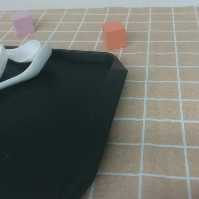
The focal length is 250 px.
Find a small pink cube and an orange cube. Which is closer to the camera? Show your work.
Small pink cube: pixel (23, 22), depth ≈ 49.0 cm
Orange cube: pixel (114, 34), depth ≈ 42.9 cm
Comparison: 42.9 < 49.0
Answer: orange cube
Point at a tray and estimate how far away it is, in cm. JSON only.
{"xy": [25, 138], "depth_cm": 30.9}
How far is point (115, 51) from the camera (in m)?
0.44
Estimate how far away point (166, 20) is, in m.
0.51
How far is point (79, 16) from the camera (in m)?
0.55
